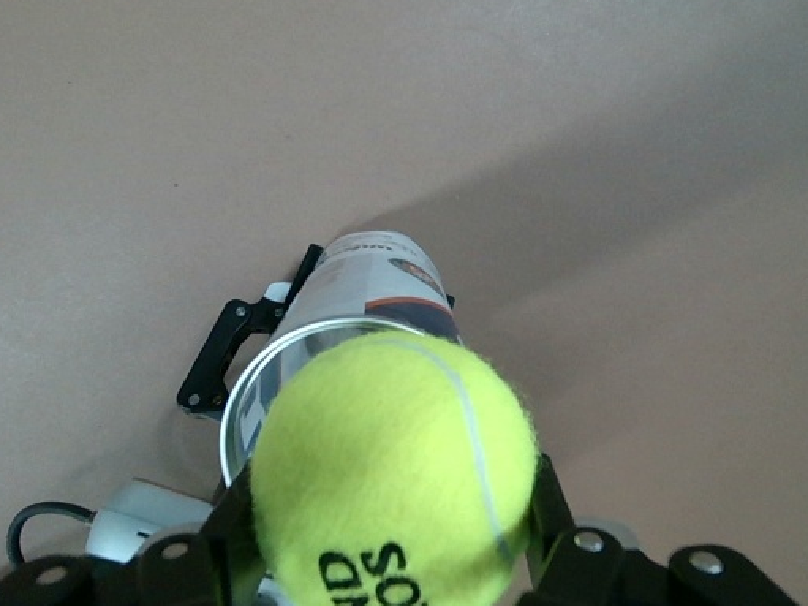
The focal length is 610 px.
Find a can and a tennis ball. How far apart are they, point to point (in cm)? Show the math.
Can: pixel (373, 282), depth ≈ 21.2 cm
Tennis ball: pixel (394, 456), depth ≈ 11.6 cm
Offset in the image plane ≈ 3.2 cm
Depth offset = 21.2 - 11.6 = 9.6 cm
Total distance = √(offset in the image plane² + depth offset²) = √(3.2² + 9.6²) = 10.1 cm
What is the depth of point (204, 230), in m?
0.354
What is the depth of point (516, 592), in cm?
40.2
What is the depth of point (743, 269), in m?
0.382
